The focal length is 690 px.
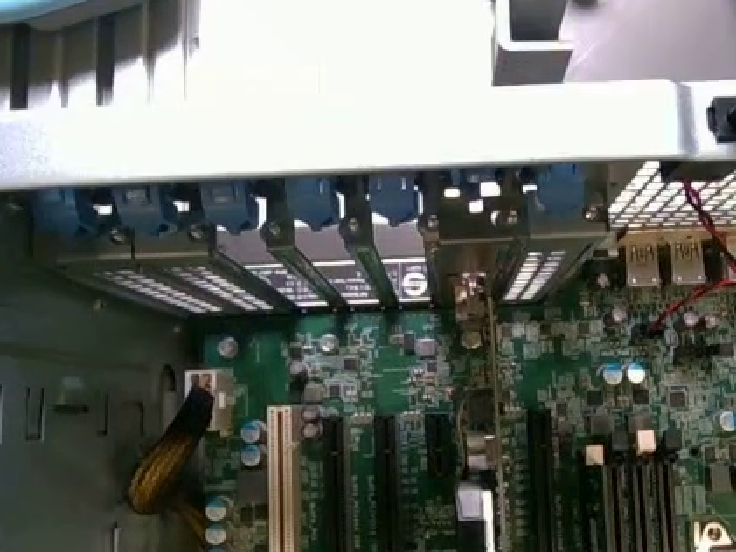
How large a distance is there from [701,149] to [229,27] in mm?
261

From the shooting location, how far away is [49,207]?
17.4 centimetres

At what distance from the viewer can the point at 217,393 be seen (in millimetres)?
267

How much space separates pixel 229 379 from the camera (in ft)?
0.932

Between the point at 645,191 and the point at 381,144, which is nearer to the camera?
the point at 381,144

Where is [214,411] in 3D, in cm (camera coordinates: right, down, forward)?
(-5.8, 5.1, 26.3)

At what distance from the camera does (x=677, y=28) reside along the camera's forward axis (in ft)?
1.025

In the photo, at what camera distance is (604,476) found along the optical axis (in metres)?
0.236

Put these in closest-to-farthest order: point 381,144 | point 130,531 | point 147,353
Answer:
point 381,144 < point 130,531 < point 147,353

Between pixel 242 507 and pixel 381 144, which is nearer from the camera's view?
pixel 381 144

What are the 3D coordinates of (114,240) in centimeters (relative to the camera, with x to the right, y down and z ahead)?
(-6.5, -0.9, 18.7)

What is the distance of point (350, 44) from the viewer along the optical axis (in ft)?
1.090

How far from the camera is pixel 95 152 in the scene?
146 mm

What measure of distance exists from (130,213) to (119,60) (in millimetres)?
196

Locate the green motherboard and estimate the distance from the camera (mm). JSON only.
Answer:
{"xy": [701, 406], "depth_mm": 264}

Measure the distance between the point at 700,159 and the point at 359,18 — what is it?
9.18 inches

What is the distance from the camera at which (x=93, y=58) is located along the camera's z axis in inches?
13.50

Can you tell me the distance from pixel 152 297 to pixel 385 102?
13.0 cm
